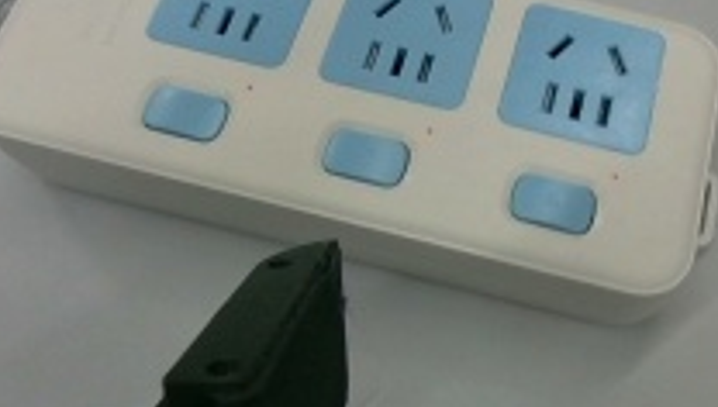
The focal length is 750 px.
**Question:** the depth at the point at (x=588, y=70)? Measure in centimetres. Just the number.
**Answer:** 16.9

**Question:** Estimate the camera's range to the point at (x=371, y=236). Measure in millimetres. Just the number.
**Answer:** 166

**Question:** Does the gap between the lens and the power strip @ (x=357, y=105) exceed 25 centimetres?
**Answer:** Nope.

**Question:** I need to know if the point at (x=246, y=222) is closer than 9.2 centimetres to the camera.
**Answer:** Nope.

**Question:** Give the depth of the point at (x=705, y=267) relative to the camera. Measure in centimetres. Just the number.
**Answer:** 17.7

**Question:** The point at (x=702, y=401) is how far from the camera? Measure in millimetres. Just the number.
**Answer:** 164

